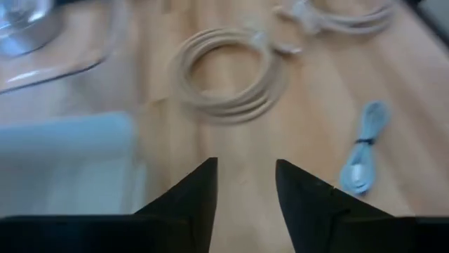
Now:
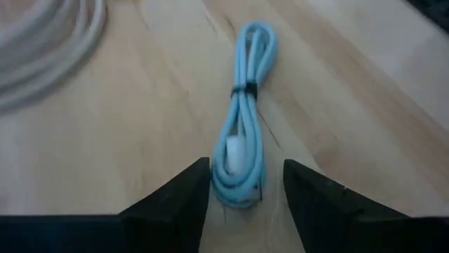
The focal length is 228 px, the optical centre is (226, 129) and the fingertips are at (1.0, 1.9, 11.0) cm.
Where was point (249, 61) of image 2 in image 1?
[369, 125]
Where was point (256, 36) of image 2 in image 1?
[374, 111]
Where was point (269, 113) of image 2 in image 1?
[375, 158]
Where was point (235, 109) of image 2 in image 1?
[358, 152]
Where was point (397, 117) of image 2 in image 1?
out of view
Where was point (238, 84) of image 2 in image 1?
[362, 138]
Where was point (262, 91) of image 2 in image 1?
[373, 144]
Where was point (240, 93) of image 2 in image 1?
[363, 143]
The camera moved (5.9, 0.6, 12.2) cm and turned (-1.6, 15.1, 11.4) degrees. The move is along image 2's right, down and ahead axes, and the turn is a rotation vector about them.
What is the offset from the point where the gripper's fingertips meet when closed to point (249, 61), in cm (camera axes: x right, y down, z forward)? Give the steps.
Match in image 1: (369, 125)
Lens distortion: too large to triangulate
Depth by eye ~ 12.2 cm
Right of the camera = (x - centre x) * depth / focal length = (249 - 226) * 12.2 / 228 = 1.2 cm
Down from the camera = (y - centre y) * depth / focal length = (61 - 129) * 12.2 / 228 = -3.6 cm
Offset = (right, down, depth) - fingertips = (1.2, -3.6, 12.2) - (1.0, 1.9, 11.0) = (0.2, -5.5, 1.2) cm
Would the fingertips close on that exact spot? no
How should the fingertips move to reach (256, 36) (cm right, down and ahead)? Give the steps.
Match in image 1: (374, 111)
Lens distortion: small
Without the rotation = (374, 111) rotated by (1.6, -15.1, -11.4) degrees = (294, 87)
Disparity in y = 87 - 36 = 51 px
Pixels from centre = 87 - 129 = -42 px
Depth = (focal length * move down - pixels from centre * move ahead) / disparity = (228 * 0.6 - (-42) * 12.2) / 51 = (136.8 - (-512.4)) / 51 = 649.2 / 51 = 12.7 cm
Right of the camera = (x - centre x) * depth / focal length = (256 - 226) * 12.7 / 228 = 1.7 cm
Down from the camera = (y - centre y) * depth / focal length = (36 - 129) * 12.7 / 228 = -5.2 cm
Offset = (right, down, depth) - fingertips = (1.7, -5.2, 12.7) - (1.0, 1.9, 11.0) = (0.7, -7.1, 1.7) cm
Would the fingertips close on that exact spot? no
